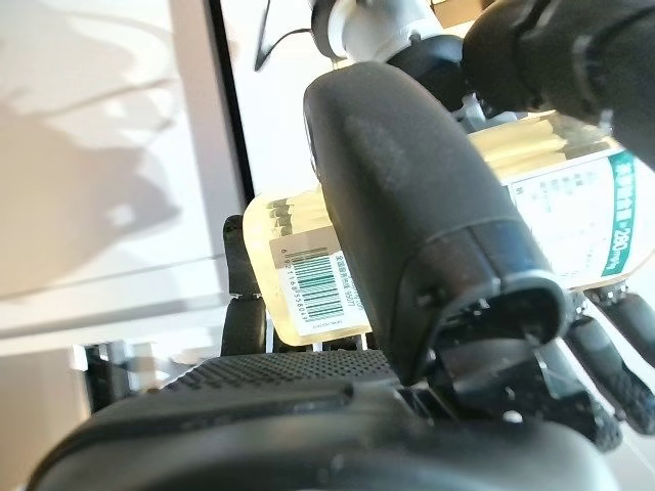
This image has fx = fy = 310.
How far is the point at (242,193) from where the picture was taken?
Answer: Approximately 325 mm
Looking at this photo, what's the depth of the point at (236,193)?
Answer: Approximately 328 mm
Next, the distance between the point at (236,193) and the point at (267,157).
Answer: Approximately 58 mm
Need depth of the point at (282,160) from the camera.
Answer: Approximately 294 mm
